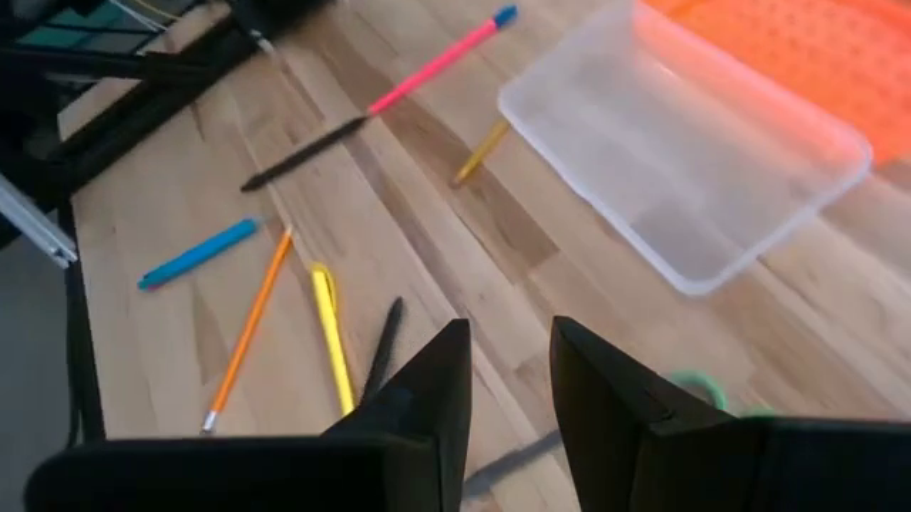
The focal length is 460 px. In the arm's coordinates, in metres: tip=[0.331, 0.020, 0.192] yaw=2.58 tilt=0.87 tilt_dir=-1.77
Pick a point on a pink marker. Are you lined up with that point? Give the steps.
Pink marker: at (444, 63)
Going straight down, the gripper lands at: (608, 418)
Error right in the picture ~ -0.109 m
Error up in the picture ~ 0.329 m
Picture right, in the arm's axes = (cos(yaw), sin(yaw)) = (cos(2.58), sin(2.58)) = (-0.846, 0.533)
Picture up, in the arm's axes = (-sin(yaw), cos(yaw)) = (-0.533, -0.846)
Move = error right * picture right + error up * picture up = -0.109 * (-0.846, 0.533) + 0.329 * (-0.533, -0.846) = (-0.083, -0.336) m
Target = tip + move = (0.331, 0.020) + (-0.083, -0.336) = (0.248, -0.316) m
Length of the move = sqrt((-0.083)**2 + (-0.336)**2) = 0.346 m
Lined up (within 0.02 m)? 0.346 >= 0.02, so no
